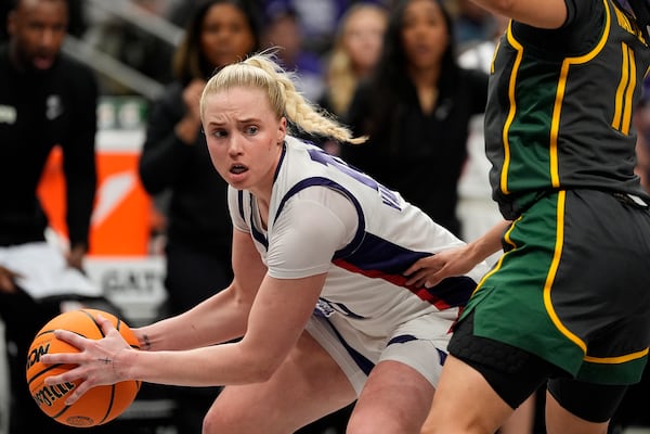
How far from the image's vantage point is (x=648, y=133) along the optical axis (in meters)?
17.9

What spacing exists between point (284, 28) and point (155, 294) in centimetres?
402

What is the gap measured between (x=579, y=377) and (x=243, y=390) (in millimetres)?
1391

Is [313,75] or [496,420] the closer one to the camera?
[496,420]

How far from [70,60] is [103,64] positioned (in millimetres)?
4427

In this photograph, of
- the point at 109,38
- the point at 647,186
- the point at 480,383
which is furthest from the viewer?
the point at 109,38

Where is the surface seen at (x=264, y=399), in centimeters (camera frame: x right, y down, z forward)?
(-20, 61, 823)

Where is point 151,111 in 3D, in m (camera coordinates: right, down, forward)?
(-0.92, -0.56, 13.00)

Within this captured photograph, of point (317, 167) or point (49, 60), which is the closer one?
point (317, 167)

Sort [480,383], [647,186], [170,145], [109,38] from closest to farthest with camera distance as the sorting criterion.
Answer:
[480,383] < [170,145] < [647,186] < [109,38]

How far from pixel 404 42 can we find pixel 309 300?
5.05 metres

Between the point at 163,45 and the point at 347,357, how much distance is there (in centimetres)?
978

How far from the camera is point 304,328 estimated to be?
8211 millimetres

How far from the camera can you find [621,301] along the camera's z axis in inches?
275

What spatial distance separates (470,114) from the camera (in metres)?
12.4

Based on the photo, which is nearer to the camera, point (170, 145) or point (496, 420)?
point (496, 420)

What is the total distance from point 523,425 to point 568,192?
4.45 meters

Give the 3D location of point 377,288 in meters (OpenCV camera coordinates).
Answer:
(0.17, 0.23, 7.98)

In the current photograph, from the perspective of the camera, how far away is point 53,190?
14398 mm

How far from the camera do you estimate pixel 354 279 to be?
7.88 metres

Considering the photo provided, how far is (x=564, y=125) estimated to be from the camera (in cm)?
697

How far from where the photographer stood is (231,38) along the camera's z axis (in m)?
12.4

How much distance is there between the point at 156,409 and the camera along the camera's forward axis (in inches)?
515
